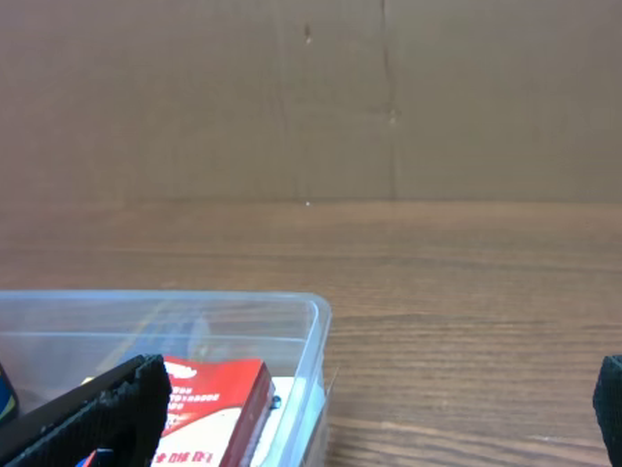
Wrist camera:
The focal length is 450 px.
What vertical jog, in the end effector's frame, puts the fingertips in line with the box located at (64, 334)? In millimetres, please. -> Down 139 mm.
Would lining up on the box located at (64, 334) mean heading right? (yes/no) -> No.
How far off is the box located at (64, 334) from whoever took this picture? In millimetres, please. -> 319 mm.
